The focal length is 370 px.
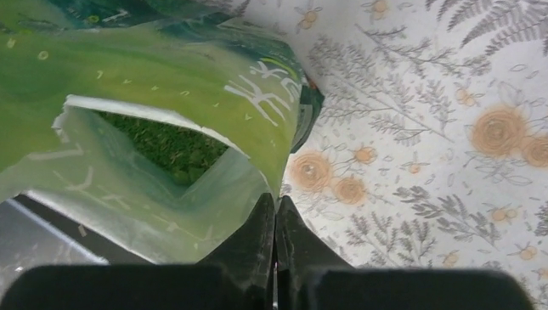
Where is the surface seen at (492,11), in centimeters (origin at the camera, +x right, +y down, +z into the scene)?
(18.3, -12.0, 30.3)

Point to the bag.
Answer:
[127, 76]

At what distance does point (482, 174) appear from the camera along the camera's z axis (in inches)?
13.11

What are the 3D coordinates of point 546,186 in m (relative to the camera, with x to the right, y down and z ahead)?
(0.246, 0.028, 0.324)

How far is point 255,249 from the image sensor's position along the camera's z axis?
88 mm

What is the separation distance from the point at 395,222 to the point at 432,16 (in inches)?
7.52

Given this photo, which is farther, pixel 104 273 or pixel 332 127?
pixel 332 127

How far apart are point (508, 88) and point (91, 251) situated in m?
0.467

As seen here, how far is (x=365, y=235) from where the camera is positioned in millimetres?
367

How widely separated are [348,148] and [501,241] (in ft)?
0.557

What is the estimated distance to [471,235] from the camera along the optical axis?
34.7 centimetres

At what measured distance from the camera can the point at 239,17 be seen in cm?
34.4

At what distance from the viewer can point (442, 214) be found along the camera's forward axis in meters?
0.348

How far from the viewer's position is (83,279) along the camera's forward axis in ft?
0.111

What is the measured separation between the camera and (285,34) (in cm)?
33.9

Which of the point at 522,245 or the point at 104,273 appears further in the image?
the point at 522,245

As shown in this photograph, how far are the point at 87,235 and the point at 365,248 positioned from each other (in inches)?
12.37

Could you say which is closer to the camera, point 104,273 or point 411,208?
point 104,273
